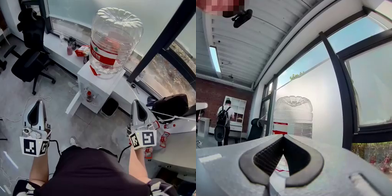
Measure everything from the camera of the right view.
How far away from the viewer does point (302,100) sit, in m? 0.37 meters
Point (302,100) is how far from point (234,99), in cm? 342 centimeters
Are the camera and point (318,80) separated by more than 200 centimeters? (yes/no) no
